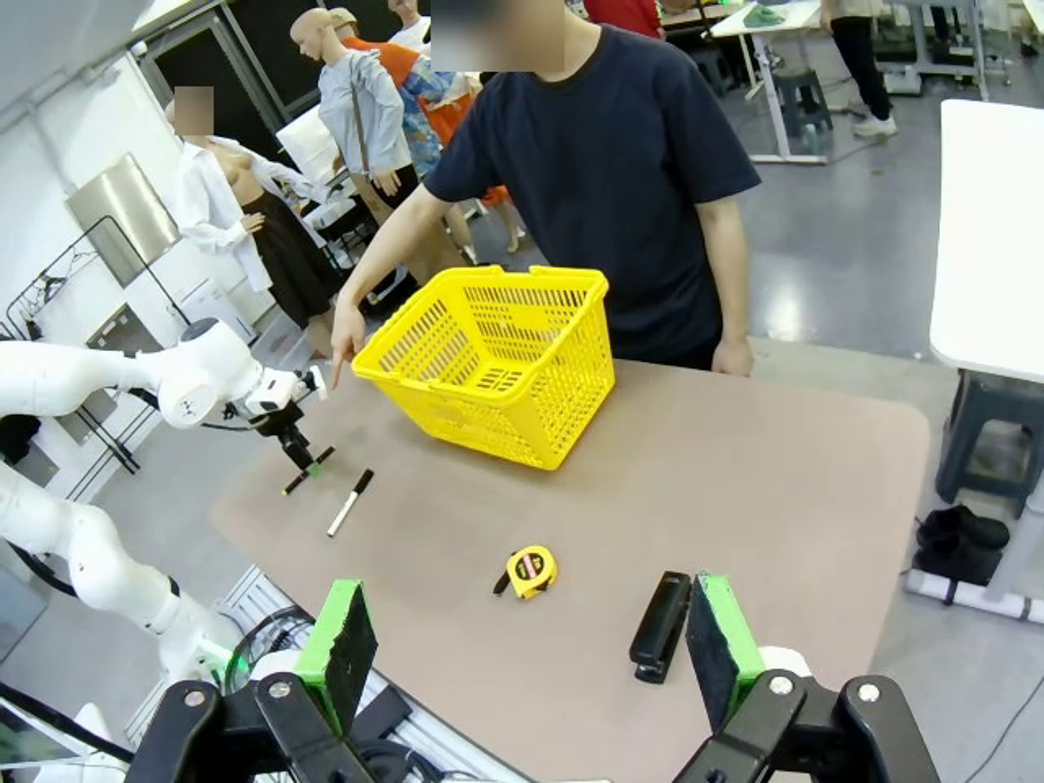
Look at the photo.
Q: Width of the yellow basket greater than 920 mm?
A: No
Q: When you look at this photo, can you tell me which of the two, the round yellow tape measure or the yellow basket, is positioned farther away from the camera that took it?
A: The yellow basket
